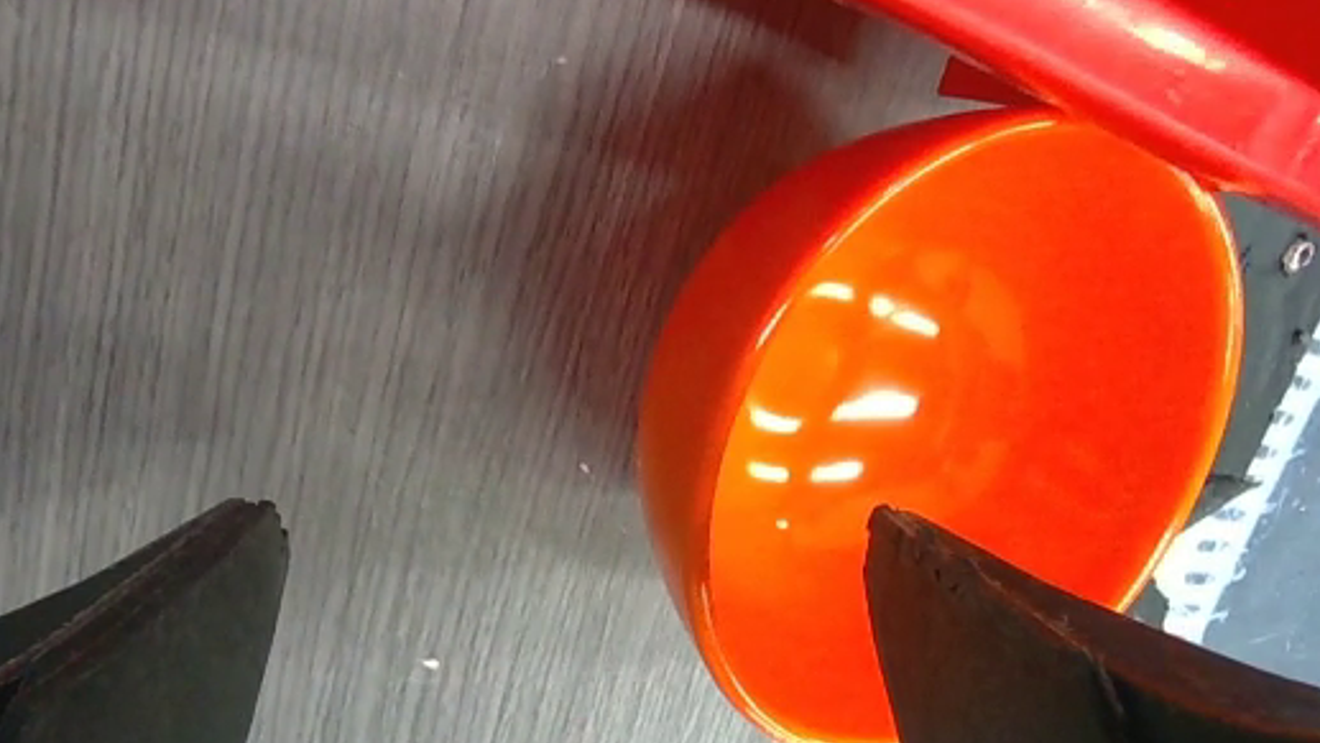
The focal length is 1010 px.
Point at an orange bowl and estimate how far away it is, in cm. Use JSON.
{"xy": [968, 320], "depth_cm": 18.9}
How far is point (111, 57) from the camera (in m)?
0.136
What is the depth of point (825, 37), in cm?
18.2
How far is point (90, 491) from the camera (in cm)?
15.6
